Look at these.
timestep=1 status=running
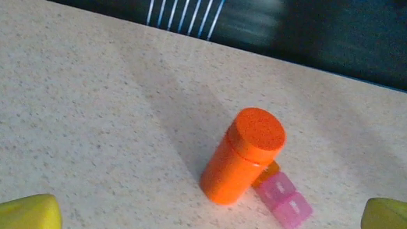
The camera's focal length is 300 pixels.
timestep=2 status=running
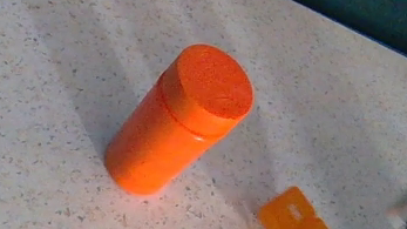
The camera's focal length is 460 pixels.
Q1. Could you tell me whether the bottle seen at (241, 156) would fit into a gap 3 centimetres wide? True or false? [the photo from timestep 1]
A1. false

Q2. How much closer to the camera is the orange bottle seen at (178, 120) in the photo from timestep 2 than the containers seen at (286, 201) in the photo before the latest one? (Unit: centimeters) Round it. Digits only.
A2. 9

